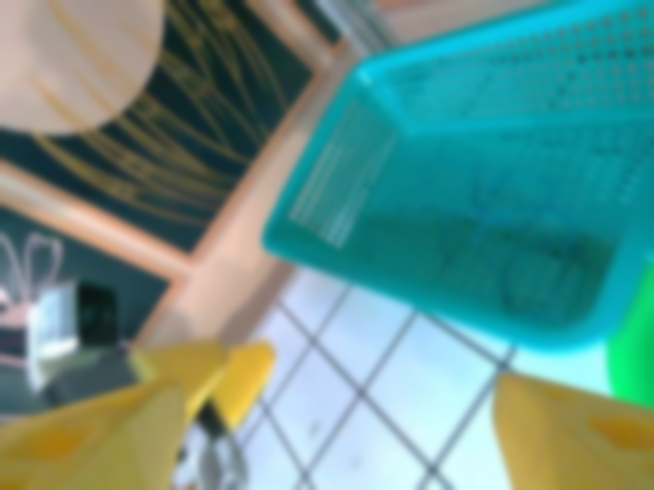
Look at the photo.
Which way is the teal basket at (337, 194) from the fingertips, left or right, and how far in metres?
0.010 meters to the right.
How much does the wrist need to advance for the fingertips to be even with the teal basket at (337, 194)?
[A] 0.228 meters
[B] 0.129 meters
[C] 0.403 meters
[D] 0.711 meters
[C]
